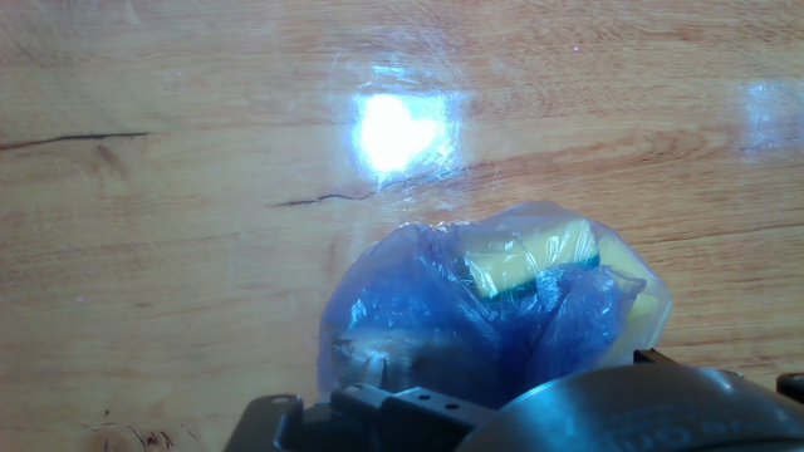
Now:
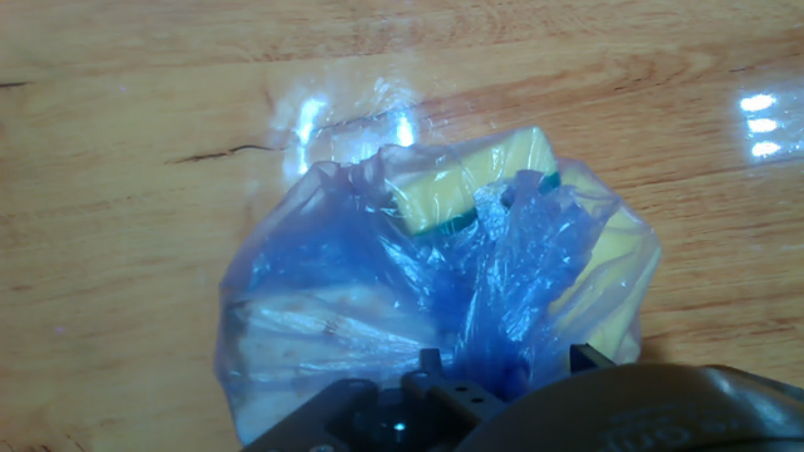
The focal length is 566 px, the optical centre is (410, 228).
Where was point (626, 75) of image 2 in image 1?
[652, 149]
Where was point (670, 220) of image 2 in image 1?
[680, 272]
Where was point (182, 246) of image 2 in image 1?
[277, 276]
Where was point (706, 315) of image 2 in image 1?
[704, 351]
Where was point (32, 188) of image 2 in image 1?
[152, 223]
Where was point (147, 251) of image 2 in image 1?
[248, 279]
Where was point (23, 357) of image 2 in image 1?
[144, 361]
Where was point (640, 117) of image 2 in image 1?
[661, 185]
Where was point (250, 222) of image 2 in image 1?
[333, 258]
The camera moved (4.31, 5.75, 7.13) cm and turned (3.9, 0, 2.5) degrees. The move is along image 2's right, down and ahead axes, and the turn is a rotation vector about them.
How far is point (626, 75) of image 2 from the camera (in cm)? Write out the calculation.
In image 1: (652, 149)
Lens distortion: small
With the camera's turn undone = (652, 149) rotated by (-3.9, 0, -2.5) degrees = (647, 178)
Disparity in y = 178 − 75 = 103 px
Pixels from centre = 178 − 228 = -50 px
Depth = (focal length × move down − pixels from centre × move ahead) / disparity = (566 × 5.75 − (-50) × 7.13) / 103 = (3254.5 − (-356.5)) / 103 = 3611 / 103 = 35.1 cm
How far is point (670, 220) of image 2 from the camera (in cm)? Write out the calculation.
In image 1: (680, 272)
Lens distortion: small
With the camera's turn undone = (680, 272) rotated by (-3.9, 0, -2.5) degrees = (684, 299)
Disparity in y = 299 − 220 = 79 px
Pixels from centre = 299 − 228 = 71 px
Depth = (focal length × move down − pixels from centre × move ahead) / disparity = (566 × 5.75 − 71 × 7.13) / 79 = (3254.5 − 506.23) / 79 = 2748.27 / 79 = 34.8 cm
